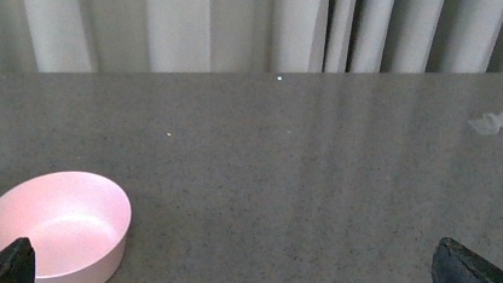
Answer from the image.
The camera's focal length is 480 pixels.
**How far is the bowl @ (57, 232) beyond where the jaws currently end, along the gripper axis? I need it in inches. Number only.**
10.1

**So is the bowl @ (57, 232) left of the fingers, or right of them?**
left

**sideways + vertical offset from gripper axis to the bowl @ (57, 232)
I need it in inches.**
5.1 left, 8.4 down

